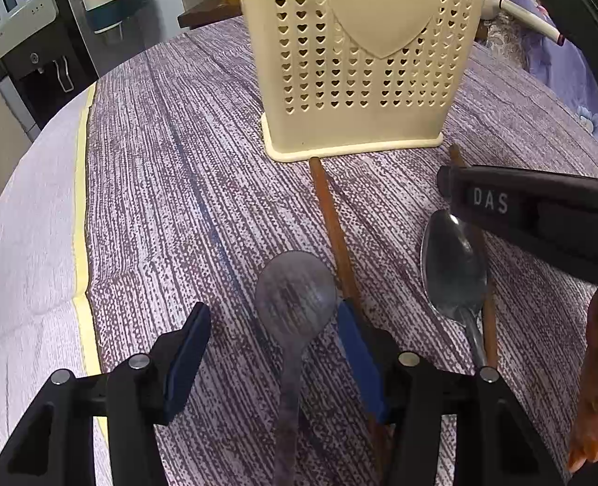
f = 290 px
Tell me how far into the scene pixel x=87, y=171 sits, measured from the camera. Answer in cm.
18.8 centimetres.

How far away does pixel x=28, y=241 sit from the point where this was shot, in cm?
15.3 centimetres.

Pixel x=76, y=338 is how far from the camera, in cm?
11.9 centimetres.

